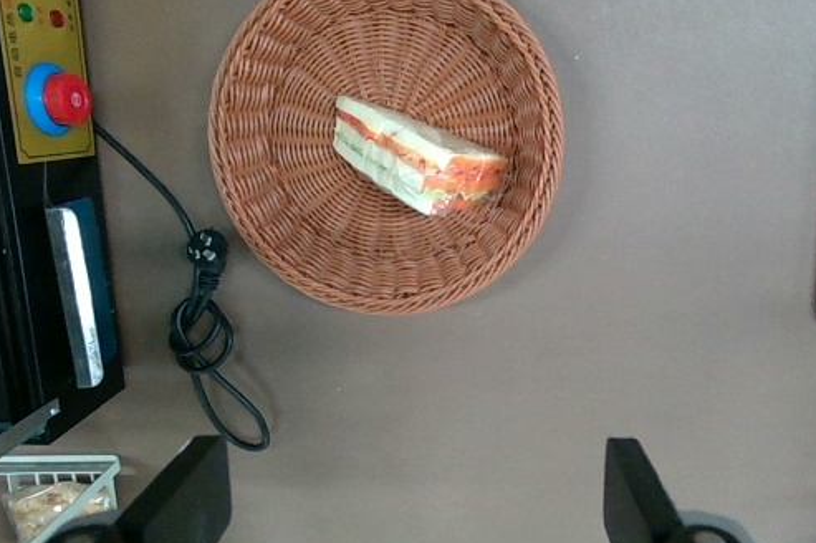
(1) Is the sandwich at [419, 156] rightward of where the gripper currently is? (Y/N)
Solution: N
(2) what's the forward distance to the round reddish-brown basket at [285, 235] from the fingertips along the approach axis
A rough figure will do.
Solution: Around 406 millimetres
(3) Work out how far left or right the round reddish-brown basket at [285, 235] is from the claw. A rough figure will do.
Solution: Left 147 millimetres
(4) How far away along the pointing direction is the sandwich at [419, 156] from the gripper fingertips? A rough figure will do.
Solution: Around 317 millimetres
